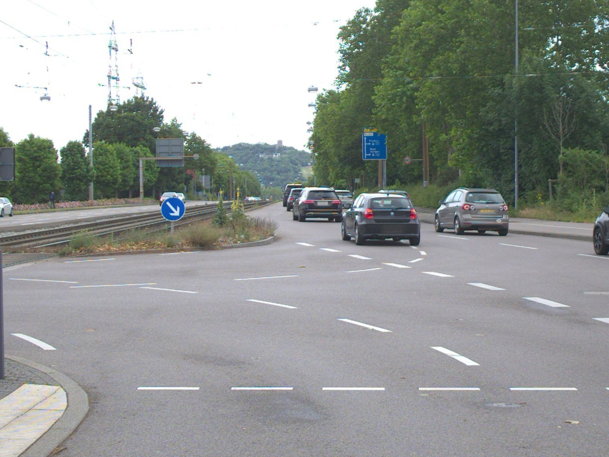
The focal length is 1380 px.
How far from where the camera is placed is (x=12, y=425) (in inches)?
358

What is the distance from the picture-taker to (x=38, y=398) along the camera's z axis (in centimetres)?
1030

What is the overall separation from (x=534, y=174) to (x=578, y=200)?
8.98 metres

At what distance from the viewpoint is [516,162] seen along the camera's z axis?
6834 centimetres

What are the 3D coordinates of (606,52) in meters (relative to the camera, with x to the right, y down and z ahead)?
(15.21, -8.81, 69.17)

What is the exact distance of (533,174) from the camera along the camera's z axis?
219 ft

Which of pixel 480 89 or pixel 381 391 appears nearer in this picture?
pixel 381 391

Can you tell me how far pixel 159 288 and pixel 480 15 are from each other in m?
50.0

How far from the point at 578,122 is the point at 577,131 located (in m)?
0.42

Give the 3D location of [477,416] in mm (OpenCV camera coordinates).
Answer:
(1223, 1319, 9744)

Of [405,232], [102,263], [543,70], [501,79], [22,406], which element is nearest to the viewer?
[22,406]

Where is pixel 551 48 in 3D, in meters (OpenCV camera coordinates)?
(11.85, -8.60, 66.02)

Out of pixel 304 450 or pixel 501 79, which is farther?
pixel 501 79

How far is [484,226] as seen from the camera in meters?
44.9

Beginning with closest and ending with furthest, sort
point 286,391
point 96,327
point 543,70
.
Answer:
point 286,391 → point 96,327 → point 543,70

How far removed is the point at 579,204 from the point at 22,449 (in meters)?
50.0

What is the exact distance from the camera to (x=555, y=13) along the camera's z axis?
221 ft

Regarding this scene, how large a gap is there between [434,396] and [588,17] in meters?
59.5

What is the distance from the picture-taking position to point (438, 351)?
13.5 meters

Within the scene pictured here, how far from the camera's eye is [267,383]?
37.3 ft

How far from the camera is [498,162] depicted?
69.1m

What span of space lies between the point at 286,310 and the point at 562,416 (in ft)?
28.1

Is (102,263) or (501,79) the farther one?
(501,79)
